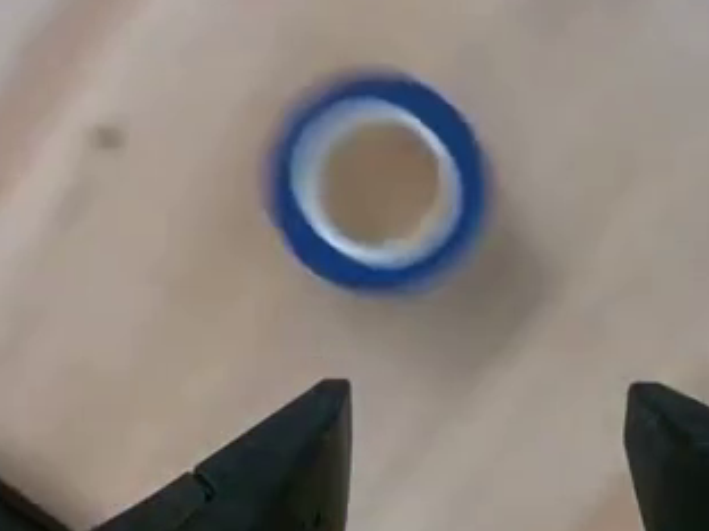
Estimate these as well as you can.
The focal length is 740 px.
| depth at the spot at x=237, y=80 | 235 millimetres |
| the spot at x=369, y=284 depth estimate | 208 millimetres |
| Euclidean the spot at x=237, y=64–the spot at x=237, y=80 | 5 millimetres |
| the spot at x=146, y=284 depth (from camera) | 244 millimetres |
